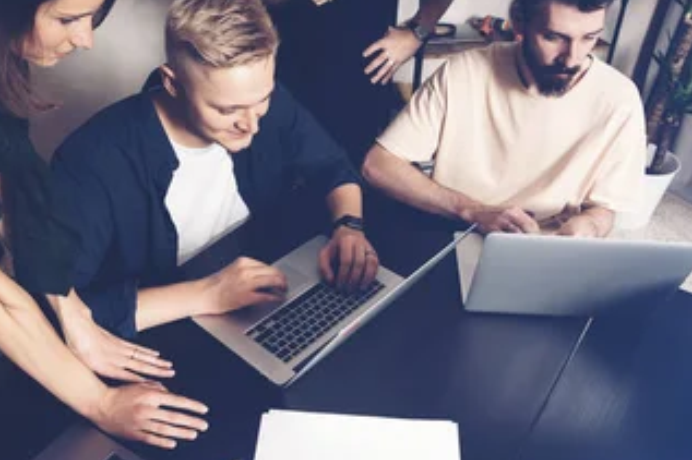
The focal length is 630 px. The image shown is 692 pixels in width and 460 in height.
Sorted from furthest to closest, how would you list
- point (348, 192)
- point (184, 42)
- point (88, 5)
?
point (348, 192)
point (184, 42)
point (88, 5)

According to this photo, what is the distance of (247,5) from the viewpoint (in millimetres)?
1331

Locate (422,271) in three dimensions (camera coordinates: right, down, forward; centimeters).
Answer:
(16, 9, 131)

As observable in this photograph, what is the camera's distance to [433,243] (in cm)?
142

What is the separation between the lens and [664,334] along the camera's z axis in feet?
3.98

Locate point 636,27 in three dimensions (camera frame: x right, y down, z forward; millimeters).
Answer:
(1617, -1131, 3485)

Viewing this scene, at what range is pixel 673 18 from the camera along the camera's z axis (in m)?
3.30

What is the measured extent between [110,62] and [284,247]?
1970 mm

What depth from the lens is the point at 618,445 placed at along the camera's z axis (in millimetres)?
1008

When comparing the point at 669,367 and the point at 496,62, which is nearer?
the point at 669,367

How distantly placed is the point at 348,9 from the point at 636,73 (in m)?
2.20

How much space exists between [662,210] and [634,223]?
152cm

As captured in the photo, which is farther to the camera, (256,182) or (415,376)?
(256,182)

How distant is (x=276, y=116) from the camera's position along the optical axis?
5.28ft

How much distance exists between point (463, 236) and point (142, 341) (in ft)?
2.39

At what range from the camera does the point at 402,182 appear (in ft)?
5.66

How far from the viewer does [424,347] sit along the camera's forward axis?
1.15 meters

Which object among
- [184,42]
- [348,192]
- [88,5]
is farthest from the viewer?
[348,192]

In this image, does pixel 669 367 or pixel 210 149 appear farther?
pixel 210 149

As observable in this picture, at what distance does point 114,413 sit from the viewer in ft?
3.17

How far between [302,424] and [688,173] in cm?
315

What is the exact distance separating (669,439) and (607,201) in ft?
2.75

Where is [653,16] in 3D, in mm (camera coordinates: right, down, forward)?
(1708, -1187, 3469)
